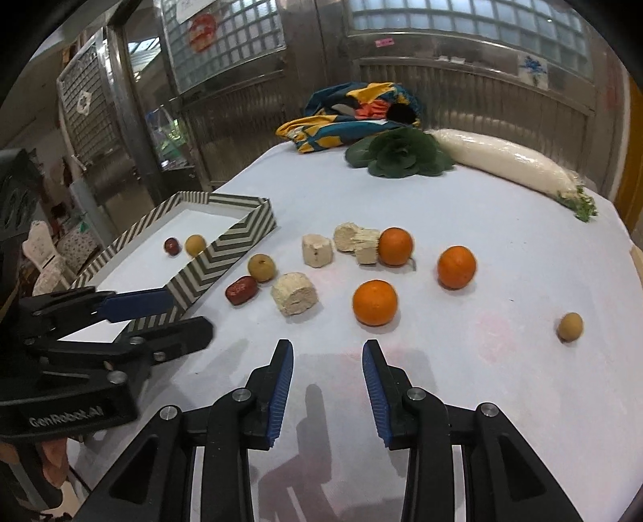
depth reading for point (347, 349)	6.4 inches.
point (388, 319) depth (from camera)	6.4 inches.
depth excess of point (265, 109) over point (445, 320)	19.6 inches.
